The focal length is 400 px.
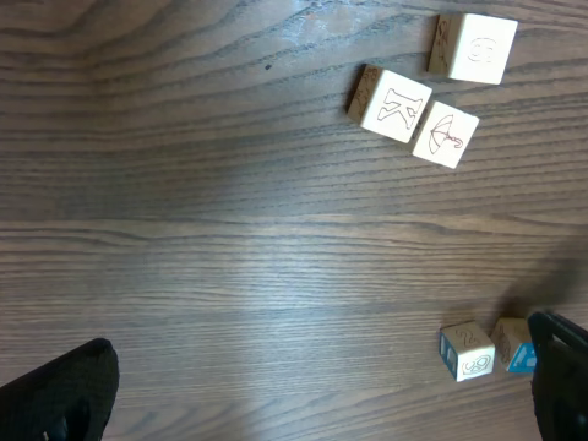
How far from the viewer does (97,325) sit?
266 millimetres

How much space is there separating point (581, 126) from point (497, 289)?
132 millimetres

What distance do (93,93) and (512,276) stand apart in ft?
1.005

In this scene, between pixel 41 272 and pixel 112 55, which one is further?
pixel 41 272

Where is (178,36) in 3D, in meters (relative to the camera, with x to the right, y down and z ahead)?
(-0.057, -0.091, 0.199)

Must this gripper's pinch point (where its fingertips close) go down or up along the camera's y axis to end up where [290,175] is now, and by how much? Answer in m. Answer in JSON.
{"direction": "up", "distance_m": 0.061}

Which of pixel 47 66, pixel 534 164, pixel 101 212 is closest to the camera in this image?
pixel 47 66

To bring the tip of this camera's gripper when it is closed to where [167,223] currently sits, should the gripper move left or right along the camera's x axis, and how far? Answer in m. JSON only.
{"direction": "left", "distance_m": 0.080}

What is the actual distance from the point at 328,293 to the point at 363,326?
0.044 m

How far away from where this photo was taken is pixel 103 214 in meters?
0.234

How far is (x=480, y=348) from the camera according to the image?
0.944 feet

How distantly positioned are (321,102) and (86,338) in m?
0.215

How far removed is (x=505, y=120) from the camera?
0.792ft

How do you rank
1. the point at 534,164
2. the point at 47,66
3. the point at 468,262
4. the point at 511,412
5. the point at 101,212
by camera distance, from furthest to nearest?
the point at 511,412 > the point at 468,262 > the point at 534,164 > the point at 101,212 > the point at 47,66

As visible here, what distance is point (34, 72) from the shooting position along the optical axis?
7.84 inches

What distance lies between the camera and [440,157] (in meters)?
0.214

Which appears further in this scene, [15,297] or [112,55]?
[15,297]

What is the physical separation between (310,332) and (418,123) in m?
0.169

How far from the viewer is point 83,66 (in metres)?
0.200

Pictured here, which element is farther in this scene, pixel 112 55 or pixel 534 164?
pixel 534 164

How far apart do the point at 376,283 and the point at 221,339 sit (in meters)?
0.118

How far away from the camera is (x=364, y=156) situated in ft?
0.786

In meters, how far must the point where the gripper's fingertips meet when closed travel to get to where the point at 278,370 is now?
0.228

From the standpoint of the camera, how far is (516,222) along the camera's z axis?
27.7 cm

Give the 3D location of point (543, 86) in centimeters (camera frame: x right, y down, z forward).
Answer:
(15.5, -8.3, 23.5)

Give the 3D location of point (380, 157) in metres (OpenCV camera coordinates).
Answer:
(0.053, -0.039, 0.241)

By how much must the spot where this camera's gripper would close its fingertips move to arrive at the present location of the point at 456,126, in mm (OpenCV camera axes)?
(81, -84, 112)
